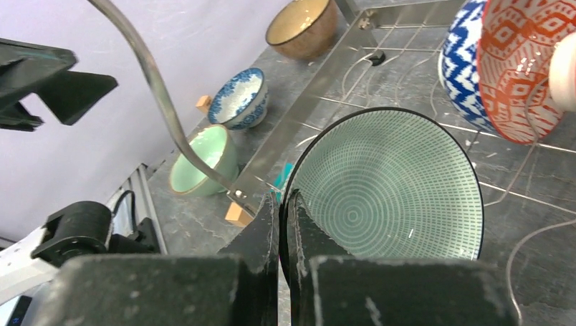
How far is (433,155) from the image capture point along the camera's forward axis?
0.16 metres

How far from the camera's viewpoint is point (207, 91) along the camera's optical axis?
72.2 centimetres

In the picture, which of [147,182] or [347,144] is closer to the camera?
[347,144]

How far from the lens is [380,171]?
16.8cm

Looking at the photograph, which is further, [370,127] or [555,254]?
[555,254]

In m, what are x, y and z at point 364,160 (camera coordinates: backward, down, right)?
(-0.164, -0.002, 0.040)

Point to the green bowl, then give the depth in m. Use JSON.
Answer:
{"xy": [387, 185], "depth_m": 0.171}

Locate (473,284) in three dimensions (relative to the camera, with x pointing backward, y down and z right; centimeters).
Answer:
(-3.2, 1.3, 2.0)

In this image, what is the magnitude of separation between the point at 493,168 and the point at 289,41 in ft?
1.10

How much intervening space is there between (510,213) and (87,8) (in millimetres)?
700

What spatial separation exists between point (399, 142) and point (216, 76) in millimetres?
631

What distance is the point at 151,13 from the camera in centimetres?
60.6

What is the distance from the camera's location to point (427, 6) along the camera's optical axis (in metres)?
0.33

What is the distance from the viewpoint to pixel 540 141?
0.26 meters

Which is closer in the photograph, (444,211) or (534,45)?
(444,211)

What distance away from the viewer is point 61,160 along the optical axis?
64.1 cm

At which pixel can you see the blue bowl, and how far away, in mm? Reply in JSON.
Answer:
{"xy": [461, 71], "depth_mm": 192}

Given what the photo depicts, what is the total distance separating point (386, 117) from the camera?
0.489 feet

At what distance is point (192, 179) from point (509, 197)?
15.28 inches
